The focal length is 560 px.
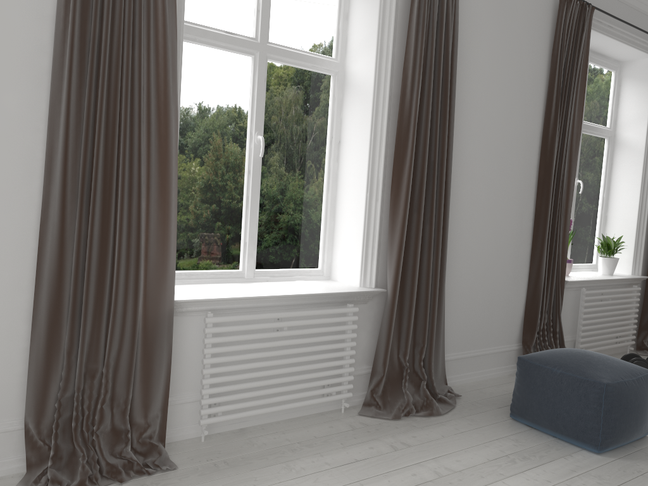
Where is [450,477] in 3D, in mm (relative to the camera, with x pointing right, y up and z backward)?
(550, -1016, -2431)

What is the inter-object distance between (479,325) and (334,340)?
1239 millimetres

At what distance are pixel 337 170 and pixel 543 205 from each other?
162cm

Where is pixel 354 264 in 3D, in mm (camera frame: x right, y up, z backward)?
(175, -123, -3266)

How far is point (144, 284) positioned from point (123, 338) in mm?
245

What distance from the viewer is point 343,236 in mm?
3353

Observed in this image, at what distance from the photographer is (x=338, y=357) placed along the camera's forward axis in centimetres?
314

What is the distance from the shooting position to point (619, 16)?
447cm

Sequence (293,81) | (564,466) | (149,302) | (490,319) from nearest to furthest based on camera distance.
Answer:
1. (149,302)
2. (564,466)
3. (293,81)
4. (490,319)

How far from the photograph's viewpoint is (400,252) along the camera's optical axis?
3117mm

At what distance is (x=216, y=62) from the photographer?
2.93 meters

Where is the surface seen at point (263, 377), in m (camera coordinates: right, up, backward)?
(-0.31, -0.69, -2.87)

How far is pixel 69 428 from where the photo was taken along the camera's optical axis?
7.38 ft

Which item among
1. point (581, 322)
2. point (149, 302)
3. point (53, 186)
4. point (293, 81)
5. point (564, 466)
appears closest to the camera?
point (53, 186)

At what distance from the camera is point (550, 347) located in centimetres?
411

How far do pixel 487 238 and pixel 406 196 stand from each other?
0.96 m

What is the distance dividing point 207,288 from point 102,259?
0.69 m

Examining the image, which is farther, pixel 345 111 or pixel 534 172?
pixel 534 172

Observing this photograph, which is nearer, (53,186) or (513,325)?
(53,186)

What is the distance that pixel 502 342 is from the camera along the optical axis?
3998 millimetres

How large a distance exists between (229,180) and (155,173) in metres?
0.75

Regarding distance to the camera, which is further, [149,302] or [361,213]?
[361,213]

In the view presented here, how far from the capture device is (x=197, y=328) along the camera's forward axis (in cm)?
263
